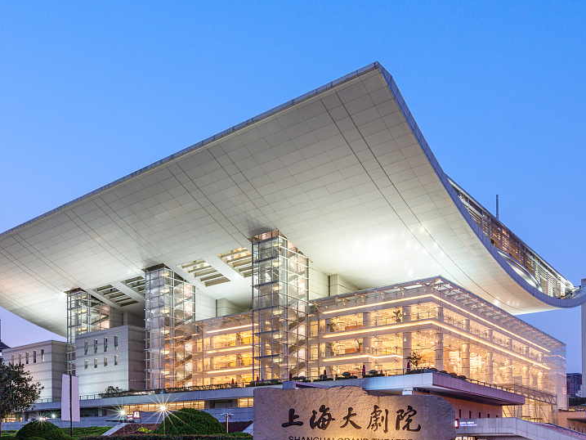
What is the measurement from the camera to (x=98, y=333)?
7587 centimetres

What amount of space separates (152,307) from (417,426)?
176 ft

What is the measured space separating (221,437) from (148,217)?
33.6 metres

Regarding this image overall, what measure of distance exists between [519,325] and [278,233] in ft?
91.0

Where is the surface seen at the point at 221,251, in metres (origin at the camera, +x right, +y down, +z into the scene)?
(-6.86, 3.03, 62.52)

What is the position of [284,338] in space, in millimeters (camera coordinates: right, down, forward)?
(-764, 10983, 60040)

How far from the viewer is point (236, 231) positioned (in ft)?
193

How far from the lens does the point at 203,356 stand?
70.7 meters

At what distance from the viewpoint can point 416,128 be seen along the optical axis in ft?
146

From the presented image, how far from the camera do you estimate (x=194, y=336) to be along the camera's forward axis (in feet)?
231

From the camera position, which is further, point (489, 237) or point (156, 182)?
point (489, 237)

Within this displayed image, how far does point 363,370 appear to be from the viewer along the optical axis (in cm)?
5582

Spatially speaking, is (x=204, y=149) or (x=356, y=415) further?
(x=204, y=149)

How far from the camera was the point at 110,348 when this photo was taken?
245 ft

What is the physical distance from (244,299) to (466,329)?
2498 cm

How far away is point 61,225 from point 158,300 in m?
12.7

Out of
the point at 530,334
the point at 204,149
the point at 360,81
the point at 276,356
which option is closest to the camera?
the point at 360,81

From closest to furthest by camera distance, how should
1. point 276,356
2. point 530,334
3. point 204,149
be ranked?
point 204,149
point 276,356
point 530,334

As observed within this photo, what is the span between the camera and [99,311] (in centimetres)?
7788

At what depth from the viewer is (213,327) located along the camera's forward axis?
69.2 meters

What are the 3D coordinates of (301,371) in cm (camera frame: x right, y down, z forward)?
(76, 1425, 6112)

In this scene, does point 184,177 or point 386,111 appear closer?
point 386,111

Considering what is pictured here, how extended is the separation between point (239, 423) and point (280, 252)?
16100mm
